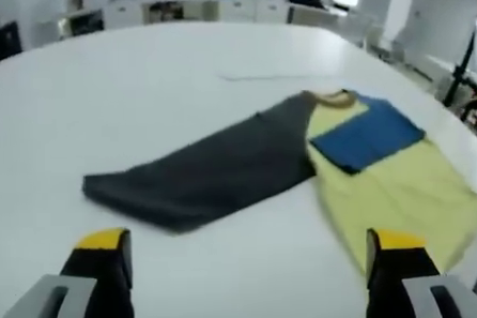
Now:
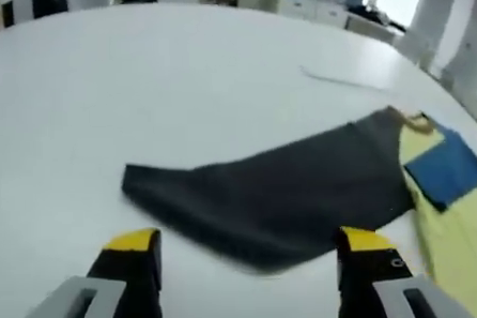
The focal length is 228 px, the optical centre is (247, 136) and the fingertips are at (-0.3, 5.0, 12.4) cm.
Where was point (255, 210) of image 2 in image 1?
[175, 192]
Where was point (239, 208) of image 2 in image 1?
[162, 191]
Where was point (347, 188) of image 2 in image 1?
[248, 167]
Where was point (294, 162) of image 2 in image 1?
[207, 151]
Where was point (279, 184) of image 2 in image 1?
[193, 170]
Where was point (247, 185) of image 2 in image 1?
[169, 175]
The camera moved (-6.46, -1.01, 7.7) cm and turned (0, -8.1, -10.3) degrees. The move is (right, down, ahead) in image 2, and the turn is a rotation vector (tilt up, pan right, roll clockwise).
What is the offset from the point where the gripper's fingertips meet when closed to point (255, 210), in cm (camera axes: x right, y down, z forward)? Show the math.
Match in image 1: (175, 192)
Lens distortion: too large to triangulate
Depth ≈ 17.4 cm
Right of the camera ≈ 0.6 cm
Down from the camera ≈ 5.8 cm
From the fingertips = (right, down, depth) - fingertips = (0.6, 5.8, 17.4) - (-0.3, 5.0, 12.4) = (0.9, 0.8, 5.0) cm
If I closed now, would that point be between the fingertips? no
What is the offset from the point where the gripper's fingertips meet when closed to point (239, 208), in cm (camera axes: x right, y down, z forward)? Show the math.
Match in image 1: (162, 191)
Lens distortion: too large to triangulate
Depth ≈ 17.2 cm
Right of the camera ≈ -0.7 cm
Down from the camera ≈ 5.6 cm
From the fingertips = (right, down, depth) - fingertips = (-0.7, 5.6, 17.2) - (-0.3, 5.0, 12.4) = (-0.4, 0.6, 4.8) cm
If I closed now, would that point be between the fingertips? no
